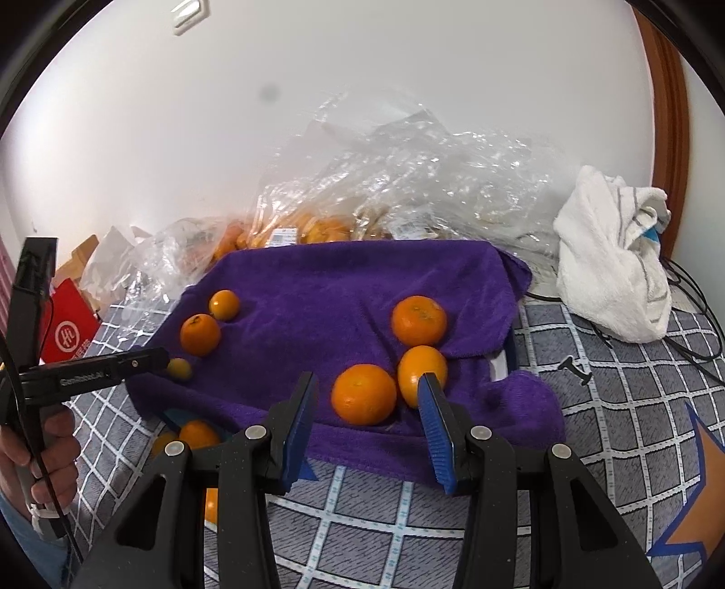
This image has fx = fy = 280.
(1) How much distance separates the camera from pixel (260, 195)?
A) 390 mm
B) 614 mm
Solution: A) 390 mm
(2) What is the distance between the camera and pixel (566, 307)?
A) 209 mm
B) 432 mm
Solution: A) 209 mm
(3) Is pixel (351, 513) less than 90 mm away from where the picture was taken?
A) No
B) Yes
Solution: A) No
(4) Please report the distance between the lens and pixel (302, 353).
A) 228 mm
B) 382 mm
Solution: A) 228 mm
